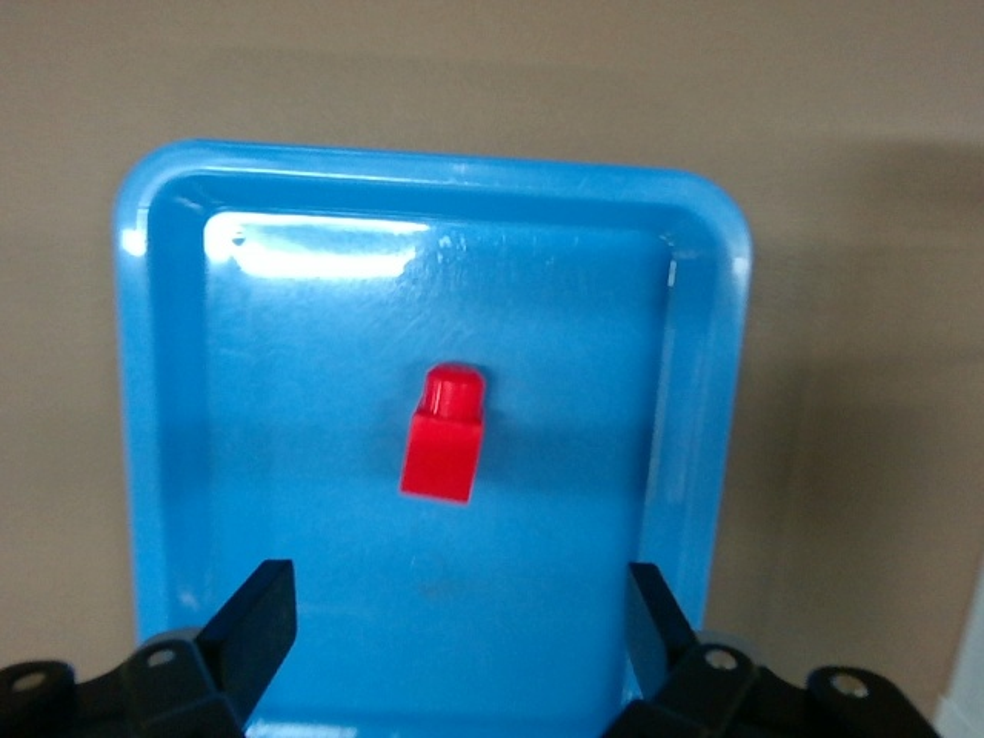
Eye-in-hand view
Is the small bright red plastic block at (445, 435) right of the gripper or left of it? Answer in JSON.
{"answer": "left"}
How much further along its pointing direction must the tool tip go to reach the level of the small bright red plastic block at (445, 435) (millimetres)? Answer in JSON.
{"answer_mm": 98}
